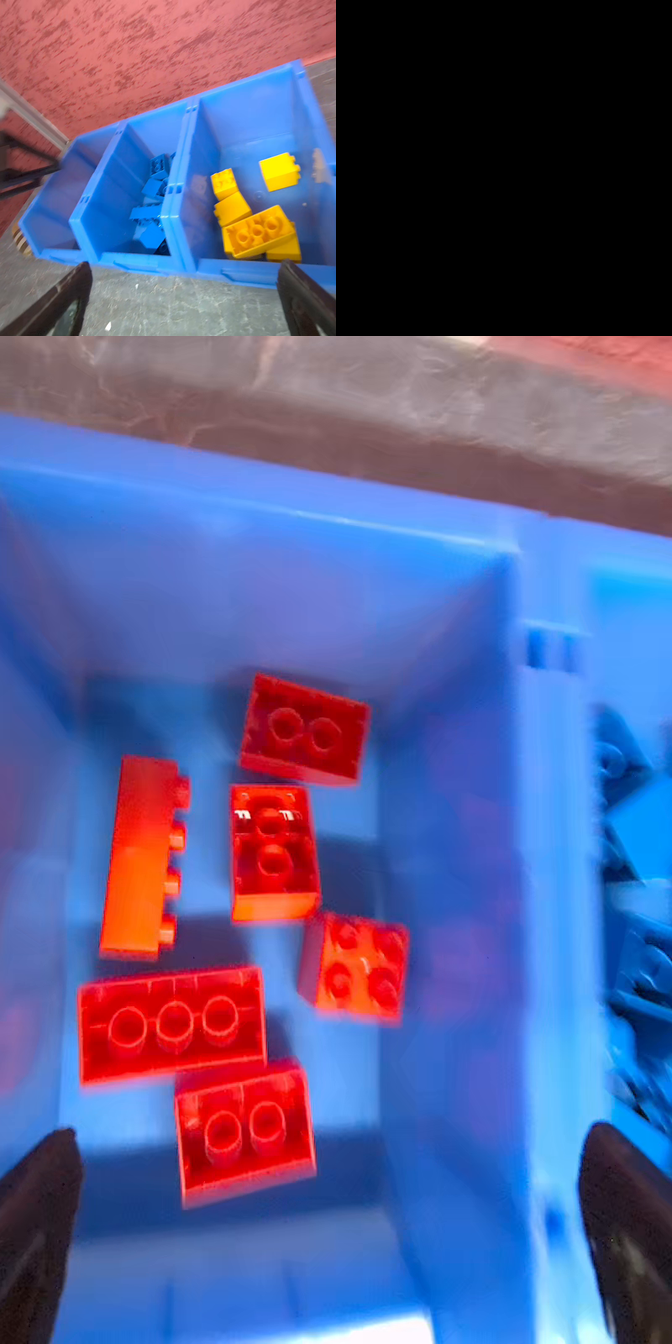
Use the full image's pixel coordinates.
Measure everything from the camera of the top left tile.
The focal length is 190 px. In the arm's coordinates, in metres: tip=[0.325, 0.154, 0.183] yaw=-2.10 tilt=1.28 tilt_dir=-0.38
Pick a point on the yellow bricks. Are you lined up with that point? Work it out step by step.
Yellow bricks: at (257, 231)
Where the gripper would land if lowered straight down: (255, 324)
Offset right in the image ≈ 0.031 m
Offset up in the image ≈ 0.067 m
Image right, in the arm's axes = (cos(yaw), sin(yaw)) = (cos(-2.10), sin(-2.10)) = (-0.505, -0.863)
Image up, in the arm's axes = (-sin(yaw), cos(yaw)) = (0.863, -0.505)
Move = offset right × image right + offset up × image up = 0.031 × (-0.505, -0.863) + 0.067 × (0.863, -0.505) = (0.042, -0.061) m
New position = tip + move = (0.325, 0.154) + (0.042, -0.061) = (0.367, 0.093) m
Length of the move = √(0.042² + (-0.061)²) = 0.074 m
Lined up (within 0.02 m)? 0.074 ≥ 0.02, so no
